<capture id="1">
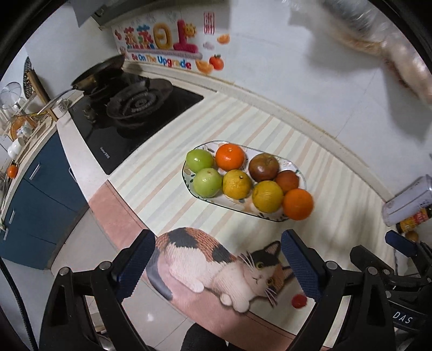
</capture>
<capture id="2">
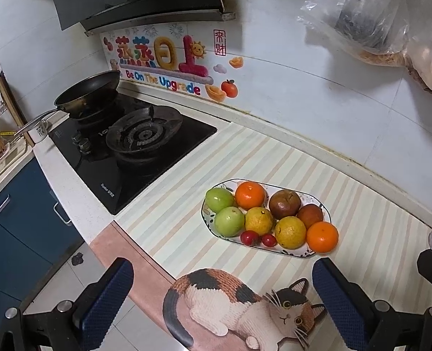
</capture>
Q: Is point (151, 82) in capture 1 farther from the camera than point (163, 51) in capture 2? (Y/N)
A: N
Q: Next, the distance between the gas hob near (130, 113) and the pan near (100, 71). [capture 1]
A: 0.328 m
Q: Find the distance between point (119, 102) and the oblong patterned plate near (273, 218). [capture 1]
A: 0.619 m
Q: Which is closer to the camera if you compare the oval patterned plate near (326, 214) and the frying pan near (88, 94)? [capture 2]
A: The oval patterned plate
